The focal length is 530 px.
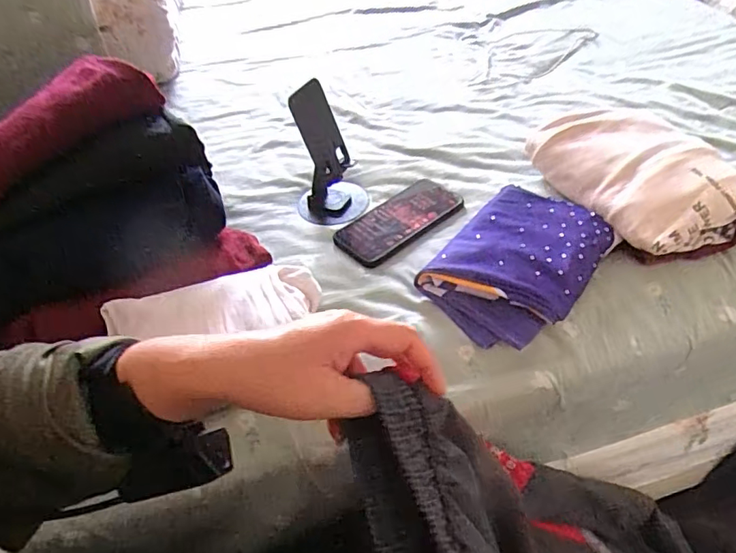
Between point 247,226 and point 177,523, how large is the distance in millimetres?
361

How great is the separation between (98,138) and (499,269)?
43.4cm

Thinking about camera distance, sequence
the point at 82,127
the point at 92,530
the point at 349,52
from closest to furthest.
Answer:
1. the point at 92,530
2. the point at 82,127
3. the point at 349,52

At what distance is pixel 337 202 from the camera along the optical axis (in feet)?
2.34

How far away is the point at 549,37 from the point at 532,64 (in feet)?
0.51

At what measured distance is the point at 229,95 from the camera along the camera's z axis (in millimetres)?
996

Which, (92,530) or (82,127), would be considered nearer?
(92,530)

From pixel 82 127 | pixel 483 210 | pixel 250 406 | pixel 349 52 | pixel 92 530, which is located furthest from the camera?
pixel 349 52

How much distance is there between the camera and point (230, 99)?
99.5 centimetres

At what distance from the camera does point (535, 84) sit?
940 mm

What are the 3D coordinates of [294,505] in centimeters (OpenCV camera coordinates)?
(-6.7, 21.1, 48.4)

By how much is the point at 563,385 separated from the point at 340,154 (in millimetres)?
386

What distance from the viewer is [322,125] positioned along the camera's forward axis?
0.63 metres

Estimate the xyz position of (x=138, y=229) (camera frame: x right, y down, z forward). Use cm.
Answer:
(-24.4, -5.0, 57.8)

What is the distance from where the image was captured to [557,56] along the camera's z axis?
1.01 metres

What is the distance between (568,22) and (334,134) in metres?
0.81

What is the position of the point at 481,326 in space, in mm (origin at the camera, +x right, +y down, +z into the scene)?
(116, 51, 532)

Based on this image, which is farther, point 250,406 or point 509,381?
point 509,381

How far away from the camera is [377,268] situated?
2.013 feet

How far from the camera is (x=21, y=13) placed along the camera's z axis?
807mm

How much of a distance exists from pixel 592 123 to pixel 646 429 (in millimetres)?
383

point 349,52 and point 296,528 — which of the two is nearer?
point 296,528

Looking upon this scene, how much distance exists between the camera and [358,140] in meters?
0.82
